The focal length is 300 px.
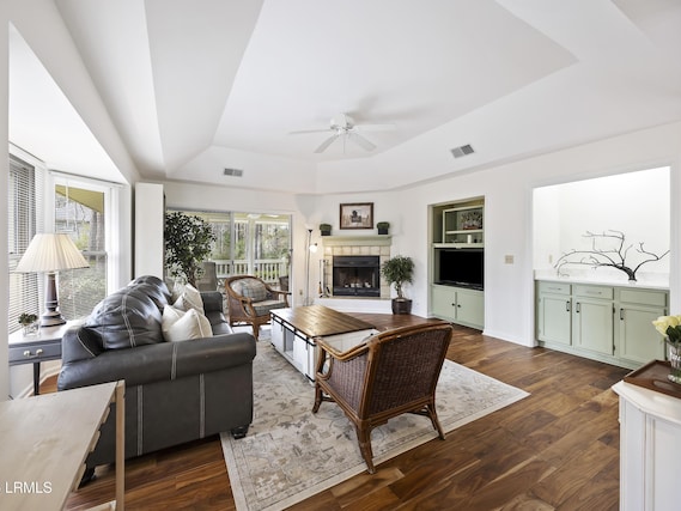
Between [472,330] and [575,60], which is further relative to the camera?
[472,330]

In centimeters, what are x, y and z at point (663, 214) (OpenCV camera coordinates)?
(383, -48, 354)

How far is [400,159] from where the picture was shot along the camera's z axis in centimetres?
514

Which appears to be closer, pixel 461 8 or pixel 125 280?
pixel 461 8

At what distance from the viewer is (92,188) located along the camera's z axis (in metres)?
3.54

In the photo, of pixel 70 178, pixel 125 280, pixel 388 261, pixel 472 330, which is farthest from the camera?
pixel 388 261

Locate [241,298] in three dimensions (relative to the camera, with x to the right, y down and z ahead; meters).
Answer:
(-1.43, 0.62, 4.30)

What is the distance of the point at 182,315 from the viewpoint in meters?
2.21

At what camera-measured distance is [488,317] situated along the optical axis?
4.55m

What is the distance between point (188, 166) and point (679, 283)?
20.7ft

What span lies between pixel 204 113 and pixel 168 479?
3027 millimetres

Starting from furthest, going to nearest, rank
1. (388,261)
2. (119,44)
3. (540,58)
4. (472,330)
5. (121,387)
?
(388,261), (472,330), (540,58), (119,44), (121,387)

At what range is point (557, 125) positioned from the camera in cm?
331

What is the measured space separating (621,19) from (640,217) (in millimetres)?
2979

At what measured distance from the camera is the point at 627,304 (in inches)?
127

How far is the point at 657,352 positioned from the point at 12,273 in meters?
5.92

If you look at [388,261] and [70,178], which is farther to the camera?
[388,261]

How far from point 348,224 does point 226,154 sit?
2.73m

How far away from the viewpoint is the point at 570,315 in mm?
3690

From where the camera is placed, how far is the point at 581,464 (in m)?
1.85

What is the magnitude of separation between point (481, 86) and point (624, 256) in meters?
2.88

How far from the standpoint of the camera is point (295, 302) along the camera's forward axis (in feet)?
20.9

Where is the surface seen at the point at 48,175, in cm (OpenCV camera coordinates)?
(-288, -79, 293)
